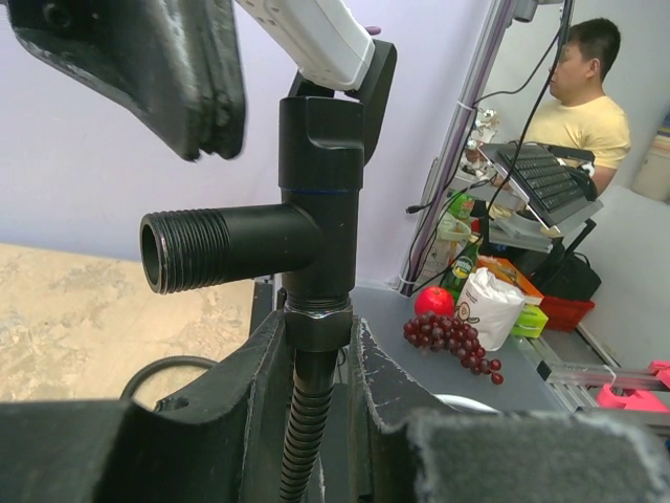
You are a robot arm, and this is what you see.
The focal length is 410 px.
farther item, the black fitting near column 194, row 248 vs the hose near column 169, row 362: The hose.
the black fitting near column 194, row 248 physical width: 0.02 metres.
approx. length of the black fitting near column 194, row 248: 0.05 metres.
